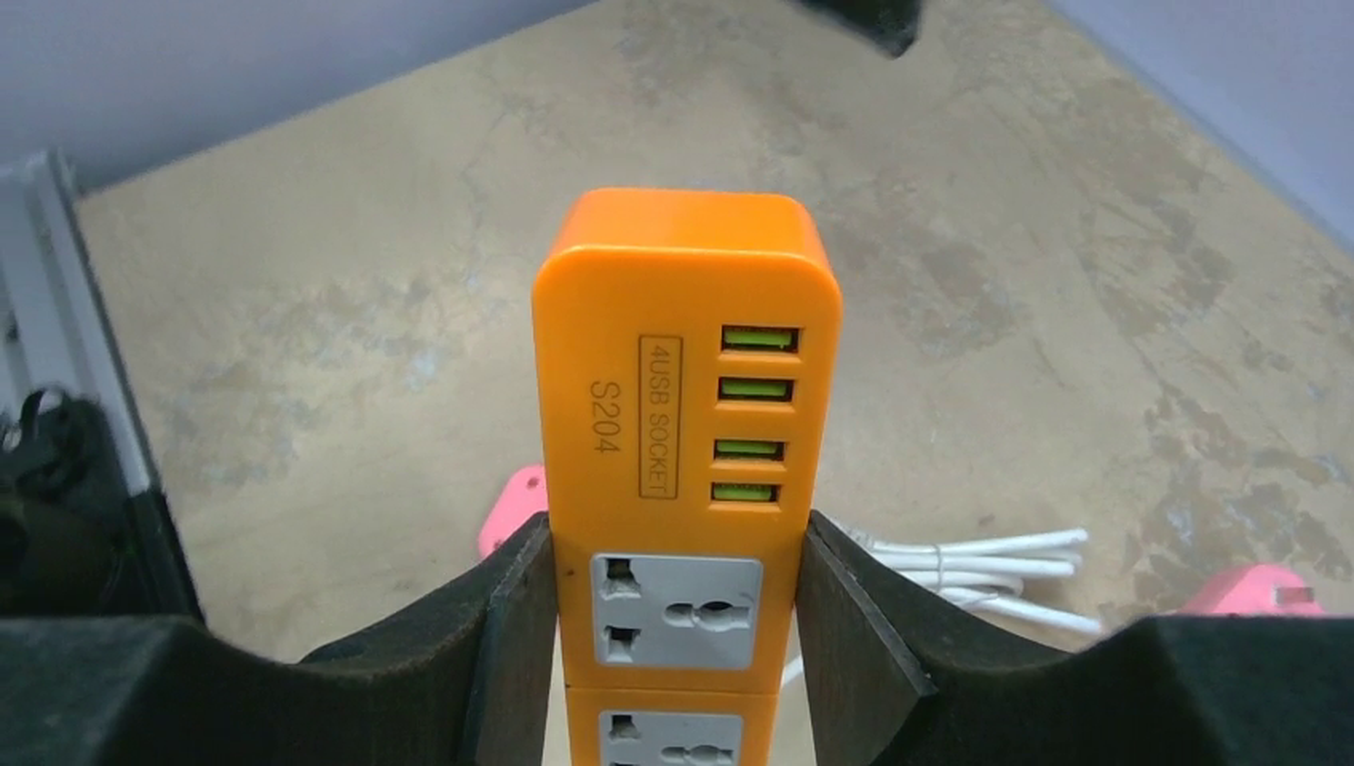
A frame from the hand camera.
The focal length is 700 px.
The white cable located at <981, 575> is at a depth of 34.5 cm.
